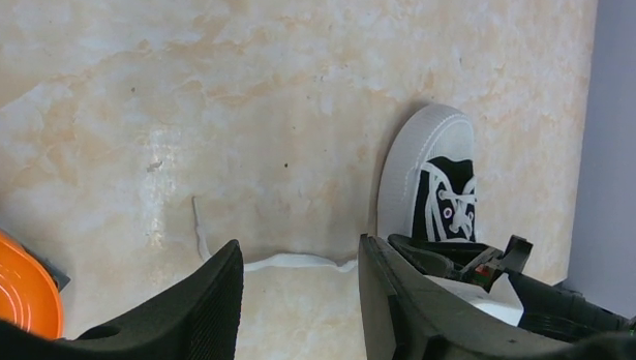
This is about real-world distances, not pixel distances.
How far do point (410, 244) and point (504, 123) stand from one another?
268 mm

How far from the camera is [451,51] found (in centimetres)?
45.0

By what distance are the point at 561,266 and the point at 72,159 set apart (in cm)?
73.0

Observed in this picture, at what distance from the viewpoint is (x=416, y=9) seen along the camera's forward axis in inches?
15.97

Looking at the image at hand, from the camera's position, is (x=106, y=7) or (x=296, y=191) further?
(x=296, y=191)

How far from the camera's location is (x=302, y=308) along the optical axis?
35.2 centimetres

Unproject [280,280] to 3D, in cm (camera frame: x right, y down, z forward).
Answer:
(-2.8, 7.6, 33.5)

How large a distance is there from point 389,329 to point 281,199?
23.9 centimetres

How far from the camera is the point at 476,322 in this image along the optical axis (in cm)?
8.5

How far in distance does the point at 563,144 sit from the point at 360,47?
450 millimetres

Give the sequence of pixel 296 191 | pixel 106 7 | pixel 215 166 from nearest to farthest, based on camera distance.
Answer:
pixel 106 7, pixel 215 166, pixel 296 191

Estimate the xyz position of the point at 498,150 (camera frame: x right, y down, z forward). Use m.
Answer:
(0.215, -0.035, 0.539)

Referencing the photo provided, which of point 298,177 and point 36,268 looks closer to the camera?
point 36,268

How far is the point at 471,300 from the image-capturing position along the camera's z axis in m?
0.240

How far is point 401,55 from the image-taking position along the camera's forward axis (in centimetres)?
39.9

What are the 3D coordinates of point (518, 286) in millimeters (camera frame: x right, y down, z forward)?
(118, 63, 265)

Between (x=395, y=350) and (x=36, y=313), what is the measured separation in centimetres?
19.0

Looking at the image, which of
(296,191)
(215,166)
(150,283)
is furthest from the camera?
(296,191)

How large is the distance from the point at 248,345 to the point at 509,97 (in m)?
0.416

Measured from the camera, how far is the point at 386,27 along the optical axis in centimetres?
38.2

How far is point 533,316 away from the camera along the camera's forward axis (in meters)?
0.255

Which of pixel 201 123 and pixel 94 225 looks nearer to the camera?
pixel 94 225

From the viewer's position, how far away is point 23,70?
21.2 centimetres
